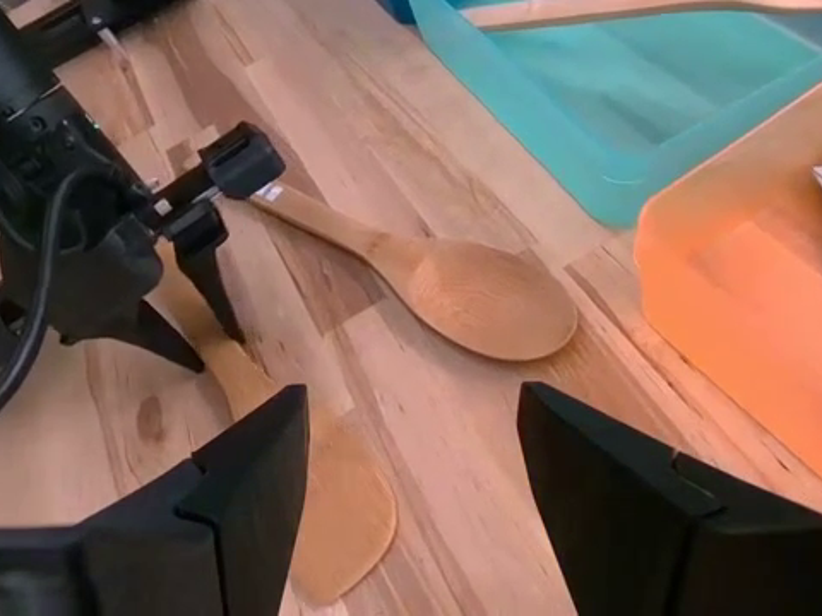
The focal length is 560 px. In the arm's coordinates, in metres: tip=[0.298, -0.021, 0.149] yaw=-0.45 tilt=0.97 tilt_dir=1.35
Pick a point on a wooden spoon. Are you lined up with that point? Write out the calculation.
Wooden spoon: at (446, 283)
Spot straight below the gripper: (513, 544)
Offset right in the image: about -0.017 m
Offset up in the image: about 0.132 m
Image right, in the arm's axes = (cos(yaw), sin(yaw)) = (cos(-0.45), sin(-0.45)) = (0.900, -0.435)
Image up, in the arm's axes = (-sin(yaw), cos(yaw)) = (0.435, 0.900)
Move = offset right * image right + offset up * image up = -0.017 * (0.900, -0.435) + 0.132 * (0.435, 0.900) = (0.042, 0.126) m
Goal = tip + move = (0.298, -0.021) + (0.042, 0.126) = (0.340, 0.105) m
Length of the move = sqrt(0.042^2 + 0.126^2) = 0.133 m
Lined up (within 0.02 m)? 0.133 >= 0.02, so no
